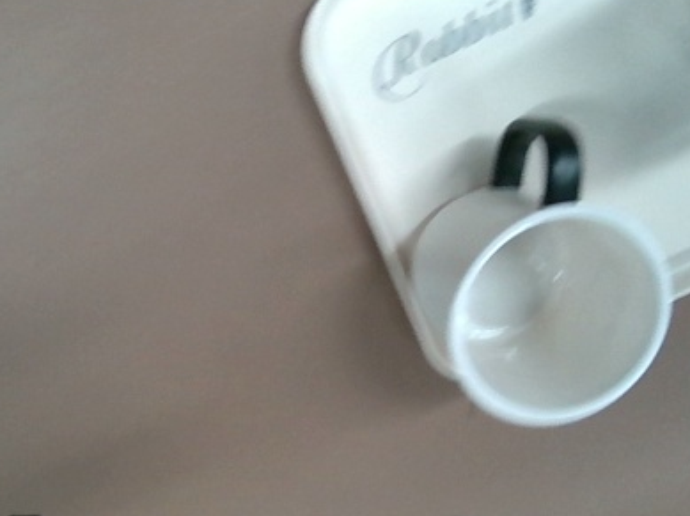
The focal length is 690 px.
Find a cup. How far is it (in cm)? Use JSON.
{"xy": [550, 297], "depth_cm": 37.3}
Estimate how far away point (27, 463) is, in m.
0.380
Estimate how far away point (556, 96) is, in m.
0.344
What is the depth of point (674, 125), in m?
0.354
